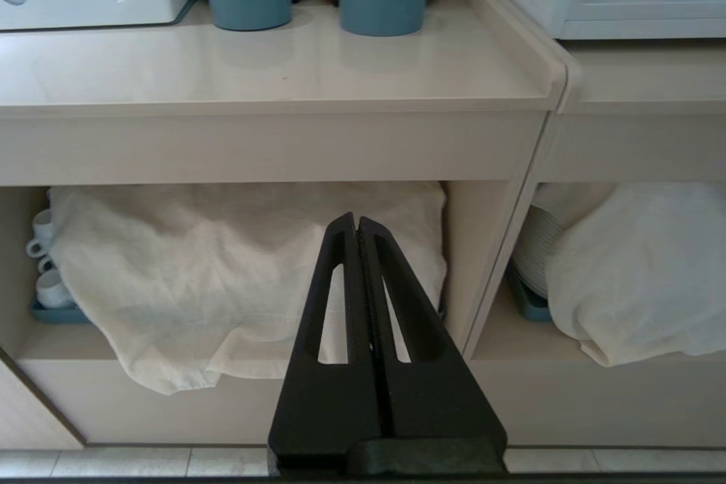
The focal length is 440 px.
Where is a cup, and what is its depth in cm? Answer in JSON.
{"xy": [51, 292], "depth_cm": 83.3}
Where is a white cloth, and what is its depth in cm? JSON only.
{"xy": [184, 258], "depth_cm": 76.7}
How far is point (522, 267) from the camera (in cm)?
87.3
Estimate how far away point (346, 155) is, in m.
0.501
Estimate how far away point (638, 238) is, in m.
0.707
